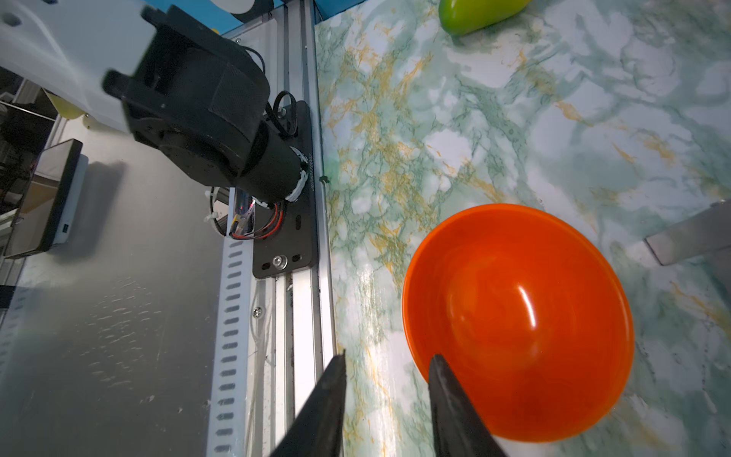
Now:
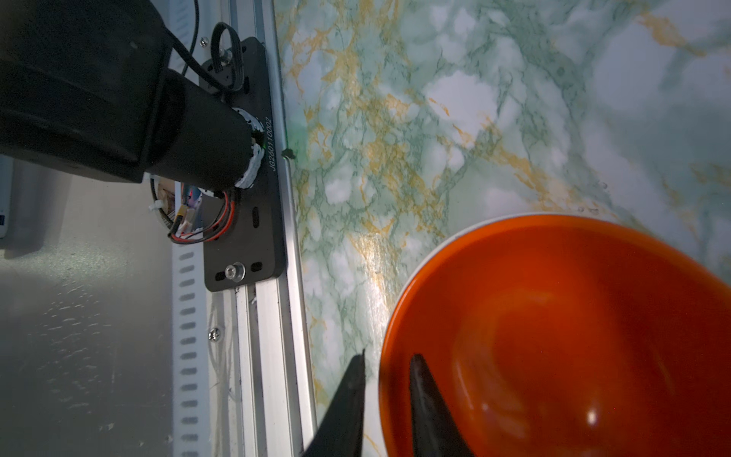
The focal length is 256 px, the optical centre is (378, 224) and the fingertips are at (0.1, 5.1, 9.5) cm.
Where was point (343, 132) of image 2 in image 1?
[366, 165]
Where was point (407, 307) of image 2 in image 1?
[413, 270]
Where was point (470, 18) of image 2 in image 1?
[454, 97]
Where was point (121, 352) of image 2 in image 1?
[168, 334]
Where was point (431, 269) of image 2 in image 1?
[428, 241]
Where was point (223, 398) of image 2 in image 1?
[260, 364]
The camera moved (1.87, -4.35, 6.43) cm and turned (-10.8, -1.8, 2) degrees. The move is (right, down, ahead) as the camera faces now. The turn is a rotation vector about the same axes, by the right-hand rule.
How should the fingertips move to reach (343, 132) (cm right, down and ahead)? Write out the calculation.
In image 1: (366, 165)
Lens distortion: small
With the camera's turn undone = (366, 165) rotated by (10.8, 1.8, -2) degrees = (370, 112)
Shift in x = 370 - 343 = 27 px
Pixels from centre = 370 - 378 = -8 px
Depth = (focal length × move right - pixels from centre × move ahead) / shift = (256 × 1.87 - (-8) × 6.43) / 27 = (478.72 - (-51.44)) / 27 = 530.16 / 27 = 19.6 cm
Right of the camera ≈ -2.8 cm
Down from the camera ≈ -6.5 cm
Offset = (right, down, depth) - fingertips = (-2.8, -6.5, 19.6) - (0.1, 5.1, 9.5) = (-2.9, -11.6, 10.1) cm
Is that point where the fingertips would close? no
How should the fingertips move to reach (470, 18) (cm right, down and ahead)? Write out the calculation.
In image 1: (454, 97)
Lens distortion: small
With the camera's turn undone = (454, 97) rotated by (10.8, 1.8, -2) degrees = (467, 25)
Shift in y = 25 - 18 = 7 px, too small to triangulate
Depth by eye ≈ 18.1 cm
Right of the camera ≈ 6.4 cm
Down from the camera ≈ -13.6 cm
Offset = (right, down, depth) - fingertips = (6.4, -13.6, 18.1) - (0.1, 5.1, 9.5) = (6.3, -18.7, 8.6) cm
Is that point where the fingertips would close? no
